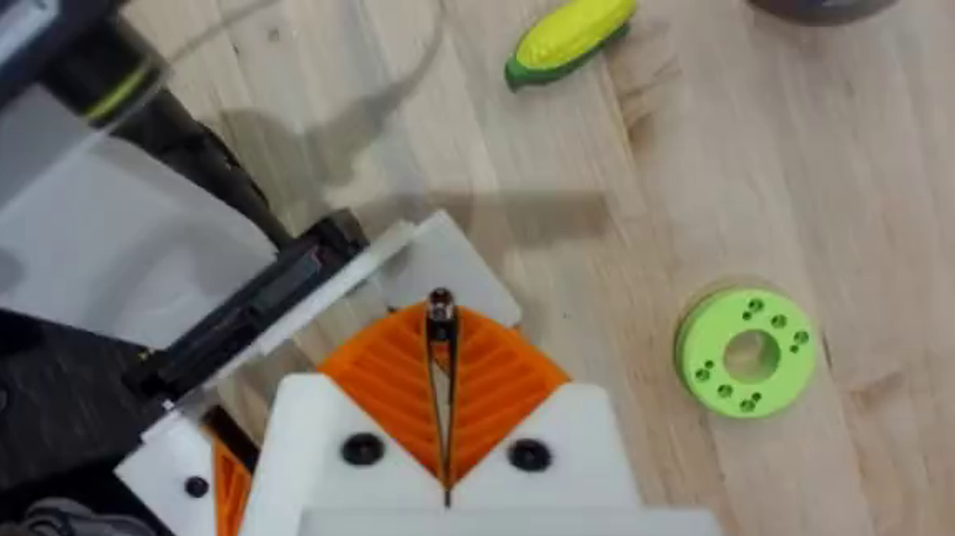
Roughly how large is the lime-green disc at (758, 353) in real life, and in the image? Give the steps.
True size ≈ 9.0 cm
Endpoints: (676, 353), (814, 353)
Apparent size = 814 - 676 = 138 px
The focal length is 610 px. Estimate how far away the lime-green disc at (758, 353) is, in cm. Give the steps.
Depth = focal length * true size / apparent size = 610 * 9.0 / 138 = 39.8 cm
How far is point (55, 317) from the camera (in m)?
0.18
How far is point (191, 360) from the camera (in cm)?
23.0
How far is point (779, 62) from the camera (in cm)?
39.7
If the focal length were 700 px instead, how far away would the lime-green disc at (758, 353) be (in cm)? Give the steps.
Depth = focal length * true size / apparent size = 700 * 9.0 / 138 = 45.7 cm
